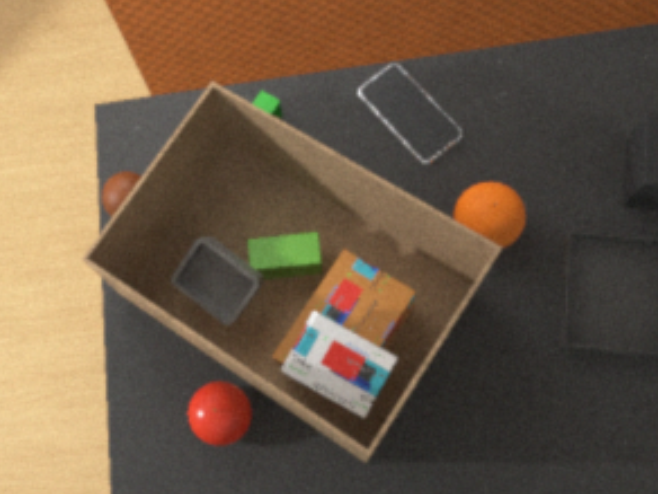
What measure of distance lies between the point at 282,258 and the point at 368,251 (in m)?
0.121

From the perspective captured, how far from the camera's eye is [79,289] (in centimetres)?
174.3

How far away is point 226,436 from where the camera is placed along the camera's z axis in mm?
968

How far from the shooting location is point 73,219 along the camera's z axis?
1.788 m

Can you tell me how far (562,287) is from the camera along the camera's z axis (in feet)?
3.504

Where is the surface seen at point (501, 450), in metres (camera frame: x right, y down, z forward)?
(0.200, 0.239, 1.015)

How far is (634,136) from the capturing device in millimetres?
1084

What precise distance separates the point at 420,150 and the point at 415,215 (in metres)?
0.181

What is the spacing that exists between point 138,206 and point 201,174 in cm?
14.9

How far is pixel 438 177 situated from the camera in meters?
1.114

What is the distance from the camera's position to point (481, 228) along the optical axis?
3.353ft

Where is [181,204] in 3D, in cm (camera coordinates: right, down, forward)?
(-19.7, -5.7, 108.7)

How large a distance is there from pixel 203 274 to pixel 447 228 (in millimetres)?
304

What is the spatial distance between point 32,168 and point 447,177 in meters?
1.094

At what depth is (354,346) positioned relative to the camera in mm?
917

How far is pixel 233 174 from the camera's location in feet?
3.668

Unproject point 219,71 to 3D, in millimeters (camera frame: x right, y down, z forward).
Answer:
(-218, -348, 1630)
